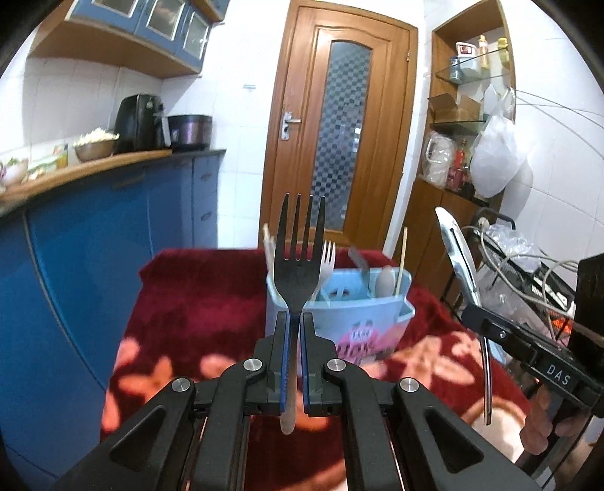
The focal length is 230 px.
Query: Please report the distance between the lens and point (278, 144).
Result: Approximately 128.3 cm.
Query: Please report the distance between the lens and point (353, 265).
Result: Approximately 52.7 cm.
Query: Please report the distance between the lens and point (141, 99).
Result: Approximately 65.1 cm.
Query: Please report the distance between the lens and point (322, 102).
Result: Approximately 116.2 cm.
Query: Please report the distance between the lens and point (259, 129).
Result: Approximately 124.7 cm.
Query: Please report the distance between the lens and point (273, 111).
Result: Approximately 118.7 cm.
